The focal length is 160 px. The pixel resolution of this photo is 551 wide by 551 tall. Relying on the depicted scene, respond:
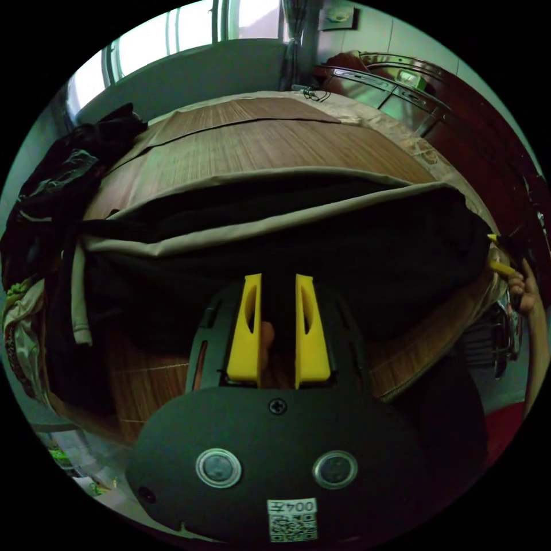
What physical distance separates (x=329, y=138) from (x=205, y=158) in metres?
0.434

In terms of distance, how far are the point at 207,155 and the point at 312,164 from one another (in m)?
0.300

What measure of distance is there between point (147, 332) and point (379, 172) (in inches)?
25.61

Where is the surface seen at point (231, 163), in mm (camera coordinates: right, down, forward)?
(-119, -300, 340)

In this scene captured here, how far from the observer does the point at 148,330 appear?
0.169m

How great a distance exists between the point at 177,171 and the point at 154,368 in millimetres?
463

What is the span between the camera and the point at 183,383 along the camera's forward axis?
0.162 meters

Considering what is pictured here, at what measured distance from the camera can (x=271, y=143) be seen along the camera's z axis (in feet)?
1.269

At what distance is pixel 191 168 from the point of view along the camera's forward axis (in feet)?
1.106

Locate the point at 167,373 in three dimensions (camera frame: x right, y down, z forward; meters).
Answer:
(-0.146, 0.124, 0.164)

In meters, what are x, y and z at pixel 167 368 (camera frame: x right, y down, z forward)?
(-0.145, 0.117, 0.167)

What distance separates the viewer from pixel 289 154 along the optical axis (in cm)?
36.2

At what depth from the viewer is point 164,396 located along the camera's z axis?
0.501 ft

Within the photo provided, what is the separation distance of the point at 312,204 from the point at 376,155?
47.8cm

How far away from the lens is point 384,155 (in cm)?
42.5

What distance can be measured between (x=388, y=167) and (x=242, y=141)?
0.491 meters

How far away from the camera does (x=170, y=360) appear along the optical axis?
17.1 cm

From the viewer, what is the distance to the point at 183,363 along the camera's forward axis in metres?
0.170
